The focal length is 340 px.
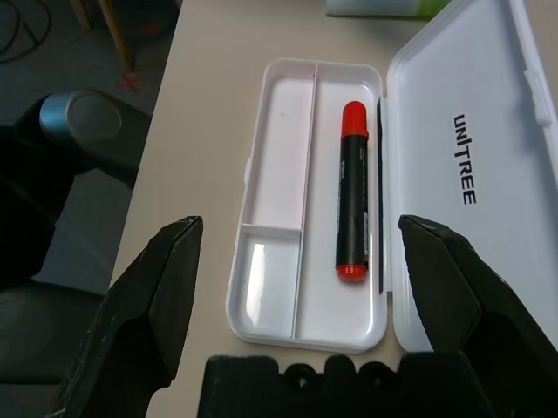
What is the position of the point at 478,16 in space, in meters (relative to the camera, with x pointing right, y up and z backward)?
(0.114, 0.107, -0.189)

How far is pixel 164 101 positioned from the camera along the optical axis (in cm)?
25.5

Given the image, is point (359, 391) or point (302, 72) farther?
point (302, 72)

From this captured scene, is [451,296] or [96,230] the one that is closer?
[451,296]

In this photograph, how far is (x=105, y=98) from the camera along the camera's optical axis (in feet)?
1.343

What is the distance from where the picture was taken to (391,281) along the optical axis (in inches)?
7.38

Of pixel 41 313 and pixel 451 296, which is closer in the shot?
pixel 451 296

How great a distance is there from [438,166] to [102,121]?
1.209 feet

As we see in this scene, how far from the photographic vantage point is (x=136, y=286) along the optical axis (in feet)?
0.270

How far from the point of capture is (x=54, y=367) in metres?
0.320

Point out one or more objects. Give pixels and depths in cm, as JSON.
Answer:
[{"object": "tray", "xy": [277, 262], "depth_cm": 20.4}]

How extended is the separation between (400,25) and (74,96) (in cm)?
34.7

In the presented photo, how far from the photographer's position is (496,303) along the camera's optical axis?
0.246 ft

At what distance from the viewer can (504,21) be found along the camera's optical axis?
0.566ft

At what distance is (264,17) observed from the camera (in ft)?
0.952

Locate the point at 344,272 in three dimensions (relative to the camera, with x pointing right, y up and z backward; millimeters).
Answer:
(39, -35, -189)

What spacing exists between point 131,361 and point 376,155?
195 mm

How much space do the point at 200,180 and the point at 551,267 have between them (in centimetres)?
18.7
